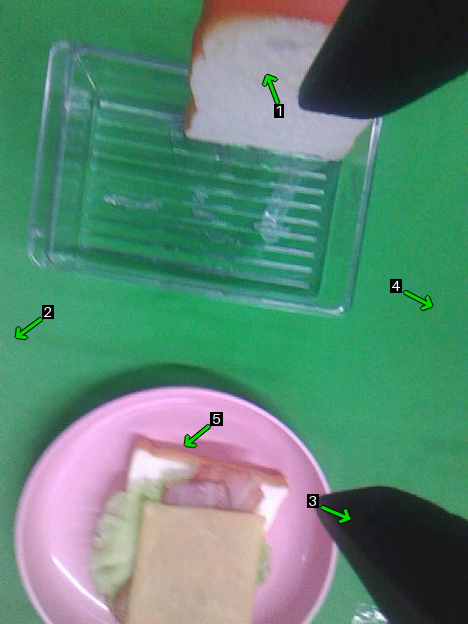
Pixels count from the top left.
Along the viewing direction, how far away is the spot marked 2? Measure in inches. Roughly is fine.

13 inches

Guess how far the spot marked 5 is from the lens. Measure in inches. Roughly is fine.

14 inches

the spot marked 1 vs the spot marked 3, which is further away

the spot marked 1

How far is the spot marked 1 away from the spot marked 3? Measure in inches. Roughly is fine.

9 inches

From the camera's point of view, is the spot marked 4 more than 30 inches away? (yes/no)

no

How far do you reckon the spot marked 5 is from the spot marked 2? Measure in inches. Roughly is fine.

6 inches

